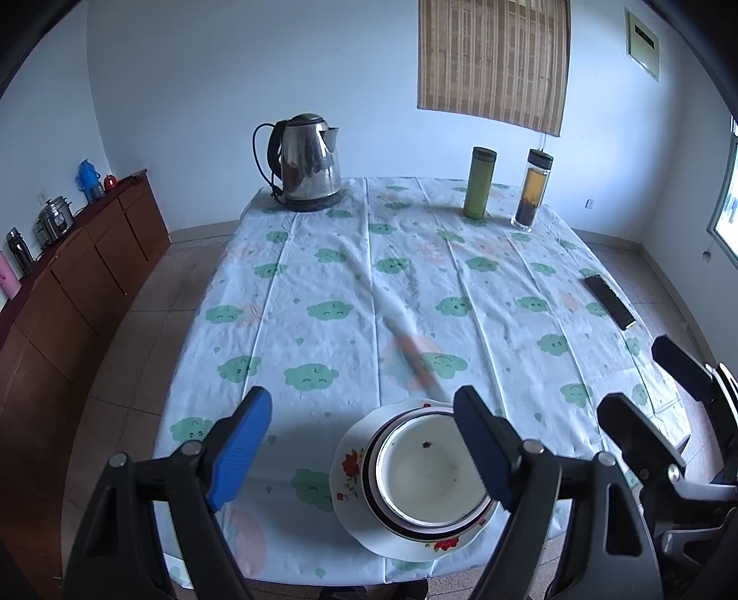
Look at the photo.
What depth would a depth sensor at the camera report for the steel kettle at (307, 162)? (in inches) about 24.0 inches
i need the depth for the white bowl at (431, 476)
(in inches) about 9.6 inches
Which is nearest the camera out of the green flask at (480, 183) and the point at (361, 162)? the green flask at (480, 183)
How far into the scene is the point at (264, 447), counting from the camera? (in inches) about 11.8 inches
